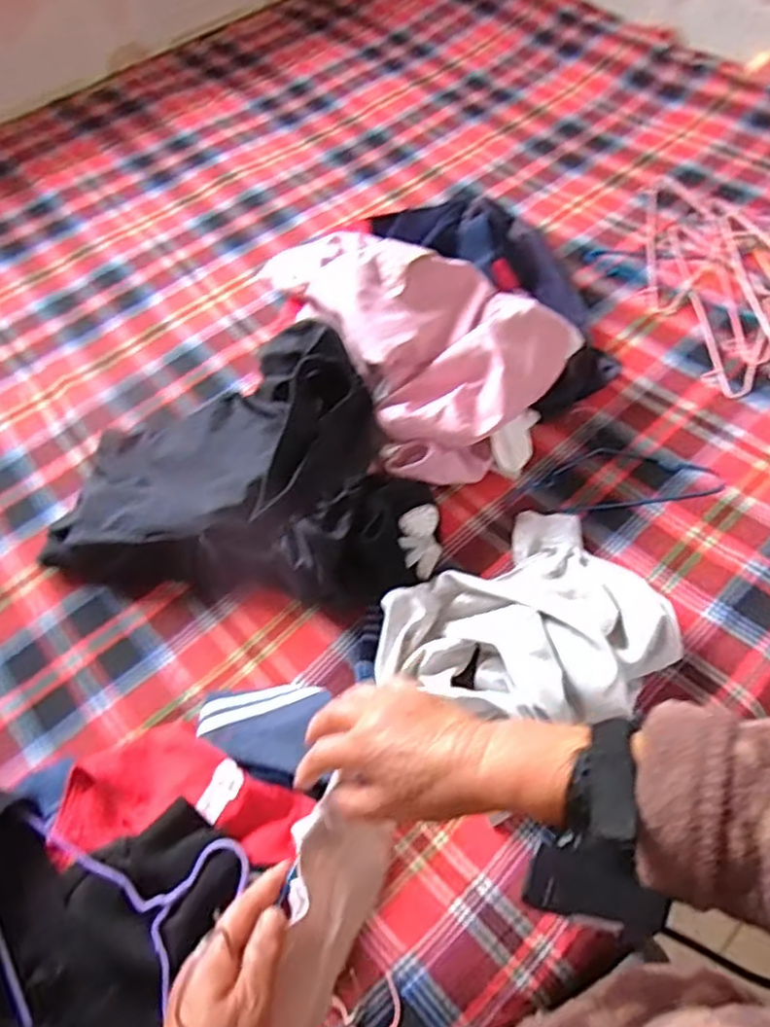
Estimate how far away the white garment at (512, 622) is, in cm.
76.4
